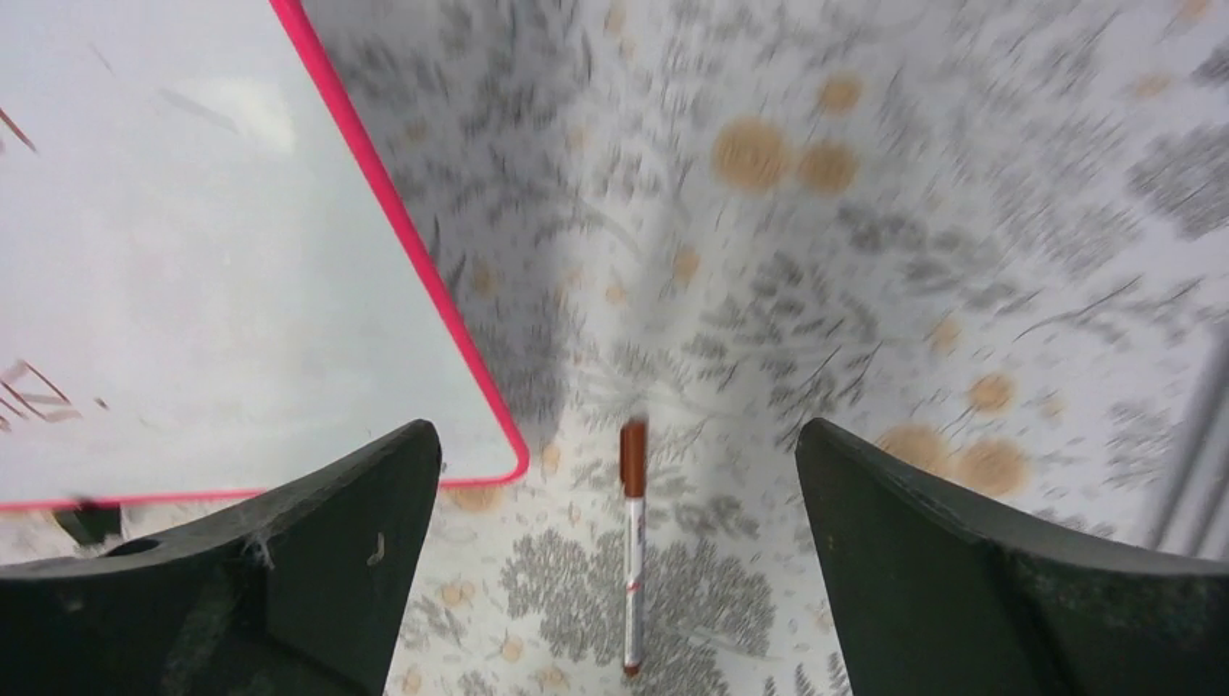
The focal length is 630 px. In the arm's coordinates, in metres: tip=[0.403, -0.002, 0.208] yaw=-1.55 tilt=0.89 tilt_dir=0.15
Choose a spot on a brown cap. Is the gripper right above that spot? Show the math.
Brown cap: at (634, 435)
Where the gripper would land: (680, 389)
Offset right in the image ≈ -0.026 m
Offset up in the image ≈ -0.026 m
Image right, in the arm's axes = (cos(yaw), sin(yaw)) = (cos(-1.55), sin(-1.55)) = (0.021, -1.000)
Image up, in the arm's axes = (-sin(yaw), cos(yaw)) = (1.000, 0.021)
Move = offset right * image right + offset up * image up = -0.026 * (0.021, -1.000) + (-0.026) * (1.000, 0.021) = (-0.027, 0.025) m
New position = tip + move = (0.403, -0.002) + (-0.027, 0.025) = (0.376, 0.023) m
Length of the move = sqrt((-0.027)^2 + 0.025^2) = 0.037 m
Lined up (within 0.02 m)? 0.037 >= 0.02, so no
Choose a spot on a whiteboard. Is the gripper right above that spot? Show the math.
Whiteboard: at (232, 332)
Where the gripper would land: (680, 389)
Offset right in the image ≈ -0.173 m
Offset up in the image ≈ 0.029 m
Image right, in the arm's axes = (cos(yaw), sin(yaw)) = (cos(-1.55), sin(-1.55)) = (0.021, -1.000)
Image up, in the arm's axes = (-sin(yaw), cos(yaw)) = (1.000, 0.021)
Move = offset right * image right + offset up * image up = -0.173 * (0.021, -1.000) + 0.029 * (1.000, 0.021) = (0.025, 0.174) m
New position = tip + move = (0.403, -0.002) + (0.025, 0.174) = (0.428, 0.172) m
Length of the move = sqrt(0.025^2 + 0.174^2) = 0.176 m
Lined up (within 0.02 m)? 0.176 >= 0.02, so no
